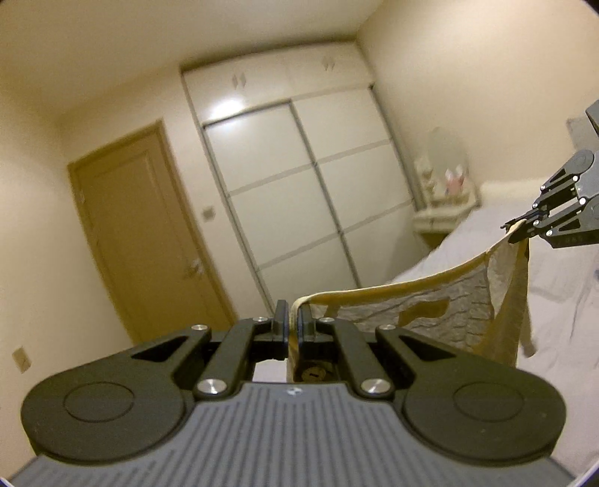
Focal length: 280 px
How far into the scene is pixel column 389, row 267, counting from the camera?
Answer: 2.68 m
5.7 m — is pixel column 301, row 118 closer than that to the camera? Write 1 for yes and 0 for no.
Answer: 1
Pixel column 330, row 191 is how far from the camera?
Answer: 2.50 m
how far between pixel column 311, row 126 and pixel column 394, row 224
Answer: 1.26 m
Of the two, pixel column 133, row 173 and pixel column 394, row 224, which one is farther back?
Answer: pixel column 394, row 224
